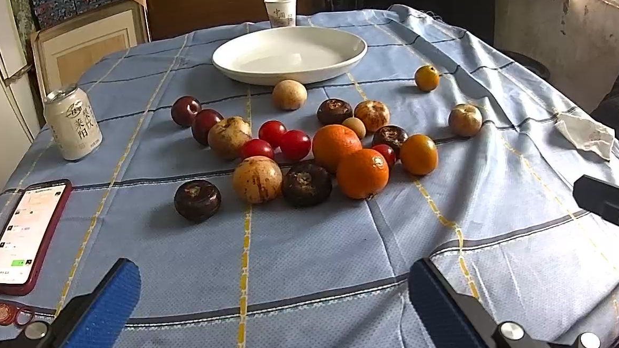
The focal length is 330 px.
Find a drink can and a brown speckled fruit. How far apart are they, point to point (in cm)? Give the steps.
Drink can: pixel (69, 114), depth ≈ 34.6 cm
Brown speckled fruit: pixel (332, 112), depth ≈ 36.6 cm
Offset in the image plane ≈ 32.0 cm
Depth offset = 36.6 - 34.6 = 2.0 cm
Straight-line distance = √(offset in the image plane² + depth offset²) = √(32.0² + 2.0²) = 32.1 cm
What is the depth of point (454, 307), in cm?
7.4
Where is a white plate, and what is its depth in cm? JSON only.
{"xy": [305, 54], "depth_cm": 56.2}
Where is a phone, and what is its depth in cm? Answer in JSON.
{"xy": [13, 268], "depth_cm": 23.2}
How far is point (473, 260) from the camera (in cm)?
19.2
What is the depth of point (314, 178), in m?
0.280
